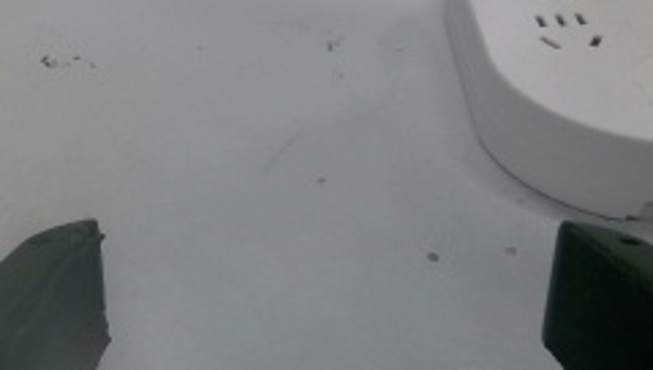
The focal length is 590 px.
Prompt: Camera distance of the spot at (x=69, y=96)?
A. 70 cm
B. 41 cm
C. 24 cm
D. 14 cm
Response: C

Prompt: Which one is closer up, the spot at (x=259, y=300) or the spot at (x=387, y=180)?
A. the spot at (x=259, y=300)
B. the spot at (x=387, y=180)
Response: A

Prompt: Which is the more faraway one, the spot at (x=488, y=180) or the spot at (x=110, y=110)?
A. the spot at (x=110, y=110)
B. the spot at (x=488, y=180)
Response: A

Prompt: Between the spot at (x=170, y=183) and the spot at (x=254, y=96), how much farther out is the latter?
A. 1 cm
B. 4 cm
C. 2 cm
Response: B

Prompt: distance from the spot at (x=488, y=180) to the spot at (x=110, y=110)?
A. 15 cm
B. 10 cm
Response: A

